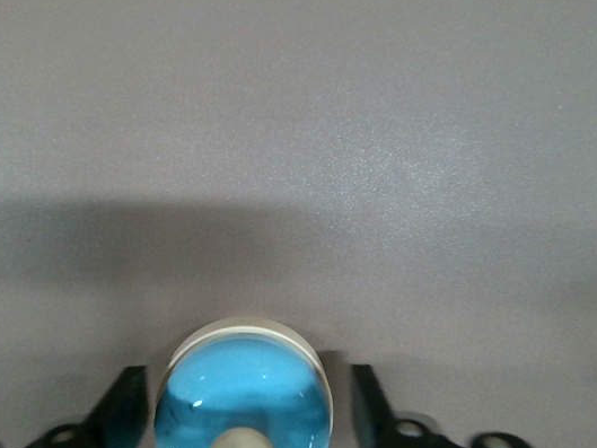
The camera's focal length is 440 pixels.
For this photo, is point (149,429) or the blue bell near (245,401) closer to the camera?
the blue bell near (245,401)
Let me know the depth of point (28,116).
around 6.0 inches
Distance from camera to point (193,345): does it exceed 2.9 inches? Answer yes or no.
yes
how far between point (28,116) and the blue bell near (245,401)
around 5.0 inches
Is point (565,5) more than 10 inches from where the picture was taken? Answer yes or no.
no
